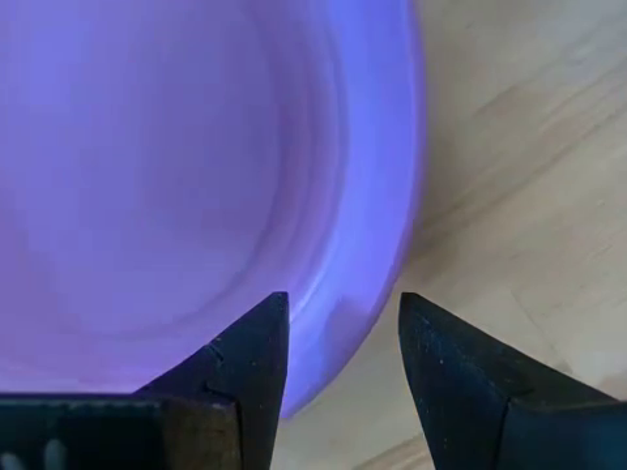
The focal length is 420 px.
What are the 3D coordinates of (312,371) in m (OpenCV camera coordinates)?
(0.000, 0.034, 0.104)

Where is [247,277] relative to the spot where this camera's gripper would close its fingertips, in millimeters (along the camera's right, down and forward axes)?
(-28, -8, 12)

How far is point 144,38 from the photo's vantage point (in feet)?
0.346

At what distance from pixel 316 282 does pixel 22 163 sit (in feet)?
0.302

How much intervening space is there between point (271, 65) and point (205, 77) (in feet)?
0.057

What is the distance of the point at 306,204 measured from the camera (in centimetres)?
11.0

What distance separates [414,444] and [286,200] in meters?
0.094

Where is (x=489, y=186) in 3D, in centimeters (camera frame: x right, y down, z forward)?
(4.6, -1.3, 11.0)

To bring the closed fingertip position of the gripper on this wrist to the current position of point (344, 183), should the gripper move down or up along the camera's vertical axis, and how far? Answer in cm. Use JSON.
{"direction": "up", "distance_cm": 3.2}

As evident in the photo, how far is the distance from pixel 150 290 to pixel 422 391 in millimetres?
85

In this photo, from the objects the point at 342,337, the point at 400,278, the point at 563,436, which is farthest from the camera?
the point at 400,278

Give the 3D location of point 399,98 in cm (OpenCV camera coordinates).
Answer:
(1.8, -2.8, 8.7)

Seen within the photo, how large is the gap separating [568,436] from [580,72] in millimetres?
87

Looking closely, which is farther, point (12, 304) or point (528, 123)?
point (12, 304)

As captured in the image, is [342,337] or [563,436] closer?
[563,436]

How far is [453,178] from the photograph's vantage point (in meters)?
0.111

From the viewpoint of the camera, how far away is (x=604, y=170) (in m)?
0.105

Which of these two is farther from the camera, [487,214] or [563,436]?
[487,214]

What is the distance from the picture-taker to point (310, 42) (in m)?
0.097

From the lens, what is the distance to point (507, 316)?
4.79 inches

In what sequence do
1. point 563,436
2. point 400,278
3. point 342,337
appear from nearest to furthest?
1. point 563,436
2. point 342,337
3. point 400,278

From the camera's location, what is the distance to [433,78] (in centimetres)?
10.4

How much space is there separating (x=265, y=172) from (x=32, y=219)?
0.075 m

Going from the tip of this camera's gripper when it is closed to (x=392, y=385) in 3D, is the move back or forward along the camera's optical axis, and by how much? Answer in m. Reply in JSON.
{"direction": "forward", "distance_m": 0.025}

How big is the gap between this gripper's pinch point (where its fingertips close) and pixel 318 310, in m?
0.009

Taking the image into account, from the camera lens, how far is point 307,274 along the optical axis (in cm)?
11.1

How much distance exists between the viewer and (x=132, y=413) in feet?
0.112
